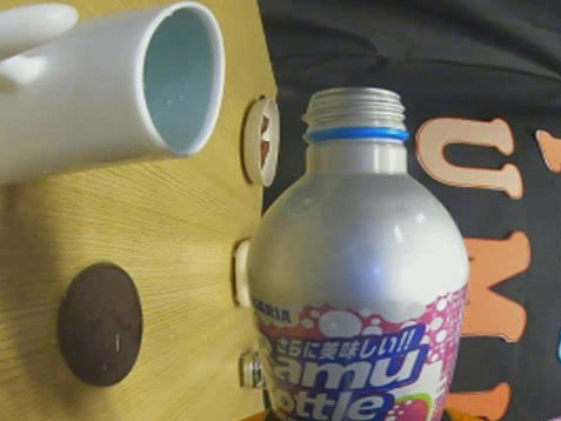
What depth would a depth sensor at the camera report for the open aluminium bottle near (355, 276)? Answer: 8.4 cm
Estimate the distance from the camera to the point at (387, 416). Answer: 9.0 cm
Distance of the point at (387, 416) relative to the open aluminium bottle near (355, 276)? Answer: 5.2 cm
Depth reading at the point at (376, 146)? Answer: 9.6 cm
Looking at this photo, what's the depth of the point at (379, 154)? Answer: 9.7 cm
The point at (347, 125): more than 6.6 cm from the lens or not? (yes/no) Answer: yes
